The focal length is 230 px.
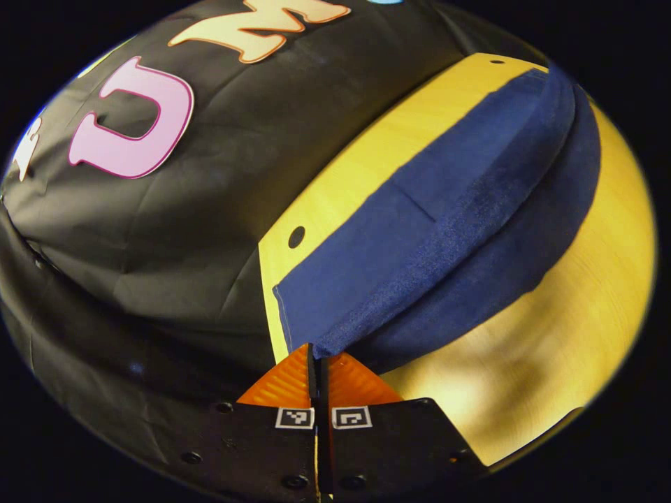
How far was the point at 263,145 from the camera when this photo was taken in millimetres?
409

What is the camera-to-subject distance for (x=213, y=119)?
315 millimetres

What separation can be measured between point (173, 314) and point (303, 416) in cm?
74.6

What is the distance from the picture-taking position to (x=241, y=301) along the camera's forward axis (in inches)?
27.14

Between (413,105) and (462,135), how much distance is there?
240 millimetres

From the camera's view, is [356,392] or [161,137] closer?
[356,392]

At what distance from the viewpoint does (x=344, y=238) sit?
1.197 feet

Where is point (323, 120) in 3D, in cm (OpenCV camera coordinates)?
(-2.2, -32.8, 41.5)

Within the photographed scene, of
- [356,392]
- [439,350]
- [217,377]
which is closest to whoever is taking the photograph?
[356,392]

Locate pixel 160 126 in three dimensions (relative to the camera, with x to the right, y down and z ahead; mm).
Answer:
(-332, -281, 265)

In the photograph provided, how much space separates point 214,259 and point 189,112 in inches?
17.54

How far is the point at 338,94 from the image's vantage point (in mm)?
377

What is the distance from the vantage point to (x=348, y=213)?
15.84 inches

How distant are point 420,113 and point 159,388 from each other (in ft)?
3.20

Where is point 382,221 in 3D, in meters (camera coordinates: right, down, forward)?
(0.070, -0.050, 0.322)

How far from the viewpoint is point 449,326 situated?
18.9cm

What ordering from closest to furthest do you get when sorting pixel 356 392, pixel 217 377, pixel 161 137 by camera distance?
pixel 356 392, pixel 161 137, pixel 217 377

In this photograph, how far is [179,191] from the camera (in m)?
0.39

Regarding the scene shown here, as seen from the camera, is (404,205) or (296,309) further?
(296,309)

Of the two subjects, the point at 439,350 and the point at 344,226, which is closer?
the point at 439,350

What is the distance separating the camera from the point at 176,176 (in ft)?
1.19

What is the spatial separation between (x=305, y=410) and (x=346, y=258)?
0.944ft

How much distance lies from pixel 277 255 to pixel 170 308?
43.9cm
